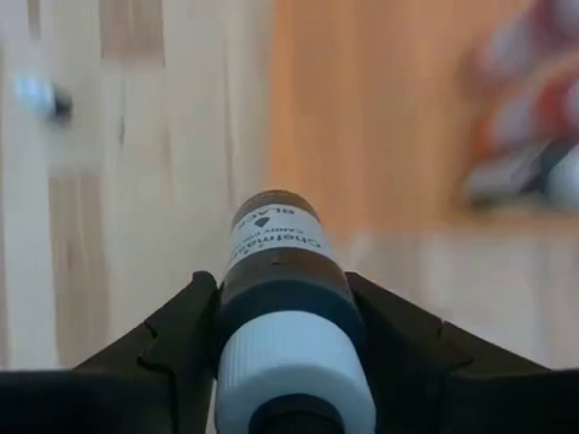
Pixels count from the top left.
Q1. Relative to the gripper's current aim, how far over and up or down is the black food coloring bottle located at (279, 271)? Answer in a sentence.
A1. The sideways and vertical offset from the gripper's axis to the black food coloring bottle located at (279, 271) is 0.3 centimeters to the left and 1.8 centimeters up.

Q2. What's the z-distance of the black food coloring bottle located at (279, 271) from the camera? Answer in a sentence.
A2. The z-distance from the camera to the black food coloring bottle located at (279, 271) is 7.9 centimeters.

